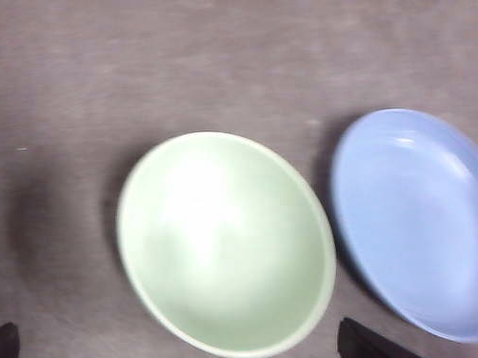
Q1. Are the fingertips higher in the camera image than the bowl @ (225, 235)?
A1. no

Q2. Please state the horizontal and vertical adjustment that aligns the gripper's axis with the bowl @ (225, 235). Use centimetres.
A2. right 3.1 centimetres, then down 4.2 centimetres

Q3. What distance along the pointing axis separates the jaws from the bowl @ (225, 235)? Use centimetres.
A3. 18.4 centimetres

